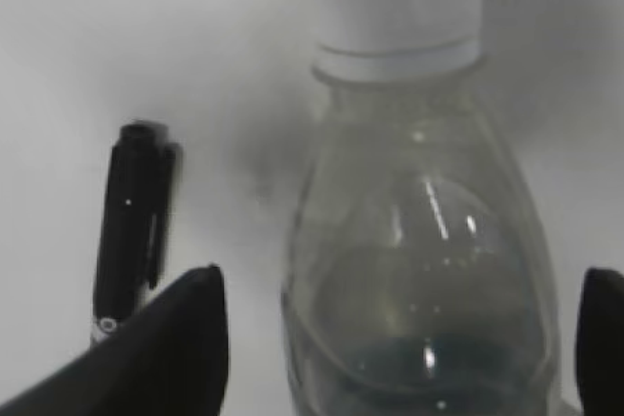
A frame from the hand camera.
gripper pushed 2 centimeters where it points... still short of the bottle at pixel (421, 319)? Yes or no?
=> yes
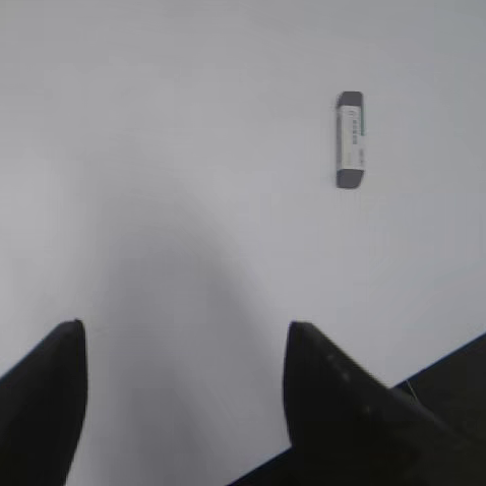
gripper pushed 10 centimeters where it points... still short of the eraser? Yes or no?
=> yes
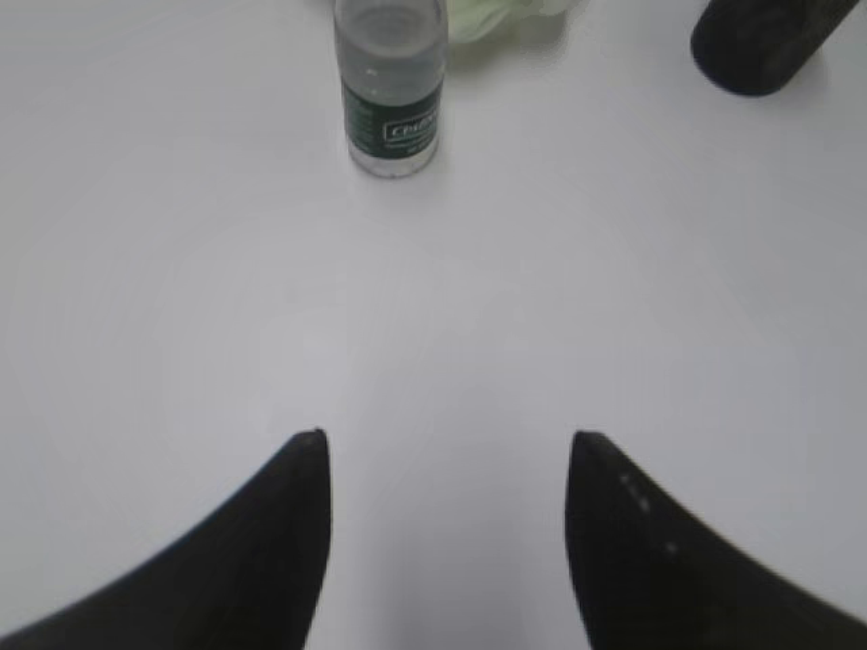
gripper pushed 20 centimeters where it points... still short of the bottle at pixel (393, 41)? Yes or no?
=> yes
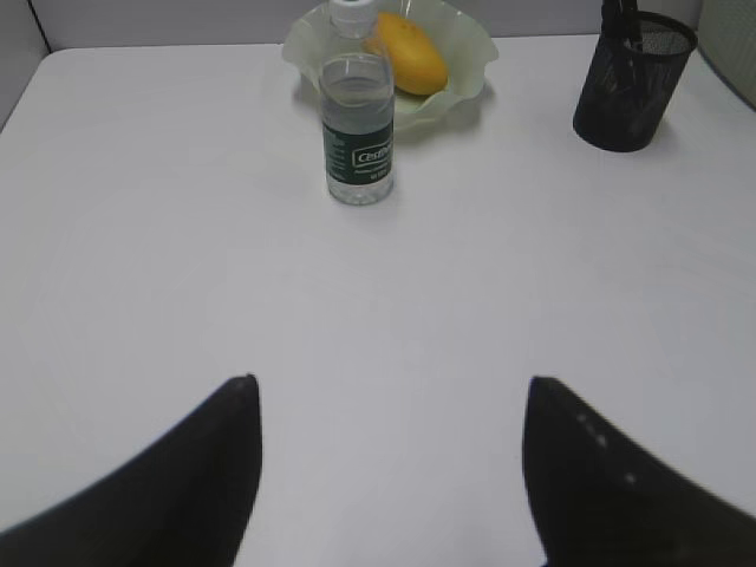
gripper pushed 16 centimeters where it points... still short of the bottle? Yes or no?
=> yes
